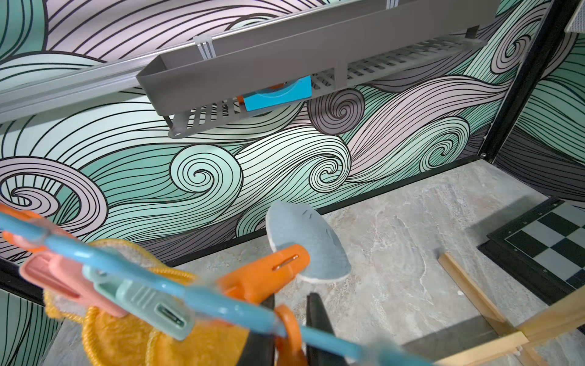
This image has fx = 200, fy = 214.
- claw alignment to the blue block at (278, 95) (centimeters; positive means left and down): [+1.1, -7.0]
- forward gap from the fingertips along the gripper's pointing direction to the blue block at (278, 95) (centimeters): 18.1
